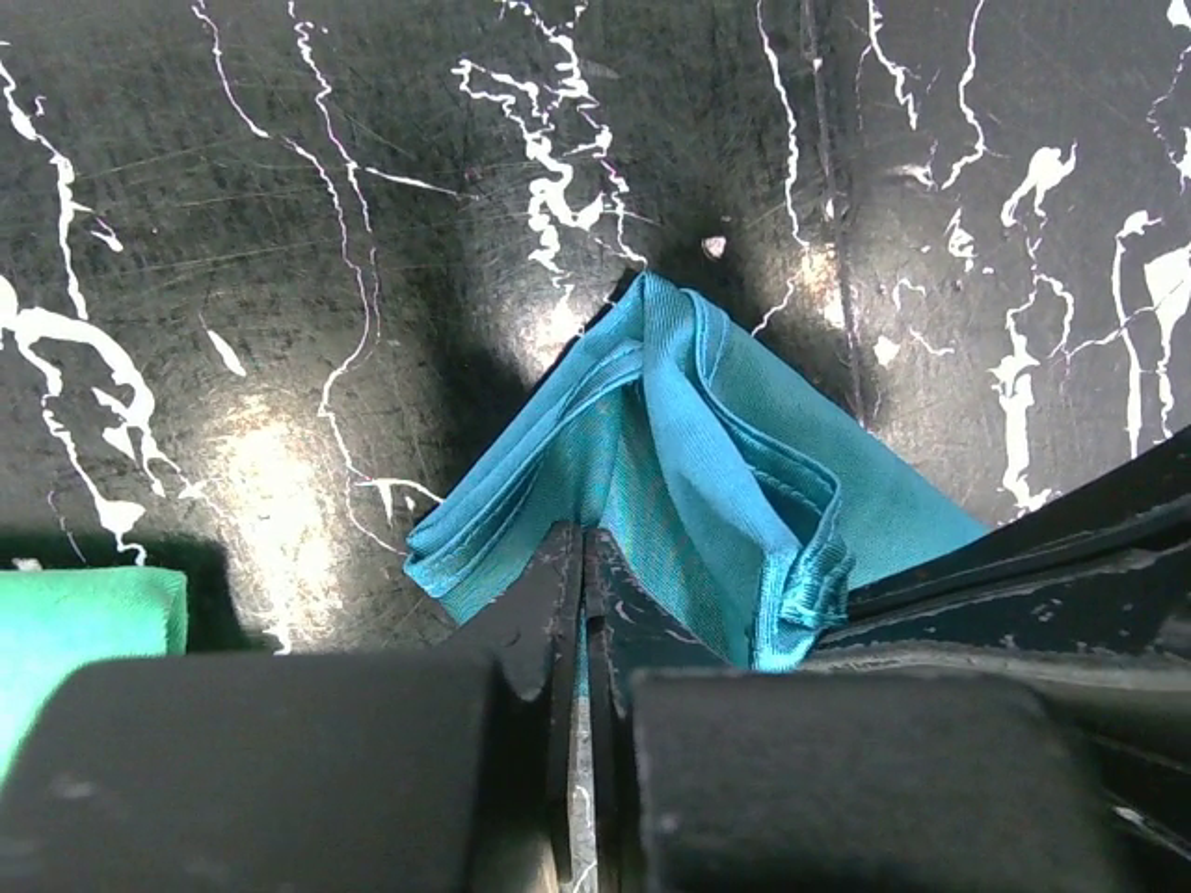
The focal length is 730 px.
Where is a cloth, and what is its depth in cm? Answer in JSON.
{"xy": [750, 503], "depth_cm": 12.2}
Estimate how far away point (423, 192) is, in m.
0.142
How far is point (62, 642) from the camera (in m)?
0.123
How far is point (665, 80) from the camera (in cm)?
14.7
